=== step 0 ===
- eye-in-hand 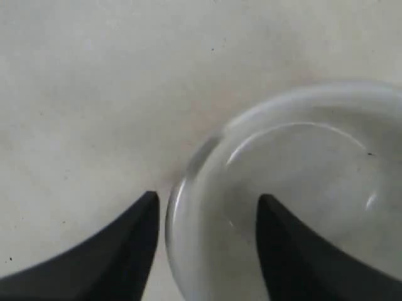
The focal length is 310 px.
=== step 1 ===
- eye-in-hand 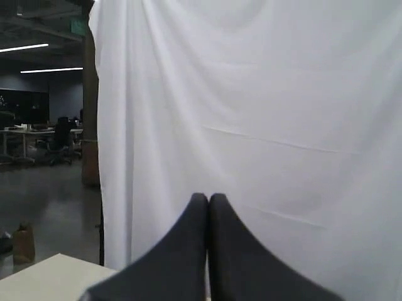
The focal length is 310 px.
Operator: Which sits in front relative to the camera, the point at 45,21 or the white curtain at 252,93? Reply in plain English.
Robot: Looking at the point at 45,21 and the white curtain at 252,93, the camera sits closer to the white curtain at 252,93.
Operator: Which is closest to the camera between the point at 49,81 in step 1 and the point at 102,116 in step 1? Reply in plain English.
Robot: Comparing the point at 49,81 in step 1 and the point at 102,116 in step 1, the smaller distance from the camera belongs to the point at 102,116 in step 1.
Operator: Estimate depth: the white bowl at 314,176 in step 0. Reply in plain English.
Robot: Looking through the camera, the white bowl at 314,176 in step 0 is about 181 millimetres away.
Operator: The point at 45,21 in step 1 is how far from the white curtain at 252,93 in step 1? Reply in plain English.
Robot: As the crow flies, the white curtain at 252,93 in step 1 to the point at 45,21 in step 1 is 4914 millimetres.
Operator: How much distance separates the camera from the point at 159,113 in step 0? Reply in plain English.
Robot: Judging by eye, the point at 159,113 in step 0 is 168 millimetres from the camera.
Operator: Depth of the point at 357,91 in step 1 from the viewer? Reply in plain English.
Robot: The z-distance from the camera to the point at 357,91 in step 1 is 764 millimetres.
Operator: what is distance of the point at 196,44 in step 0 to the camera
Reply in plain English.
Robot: The point at 196,44 in step 0 appears at a camera distance of 160 millimetres.
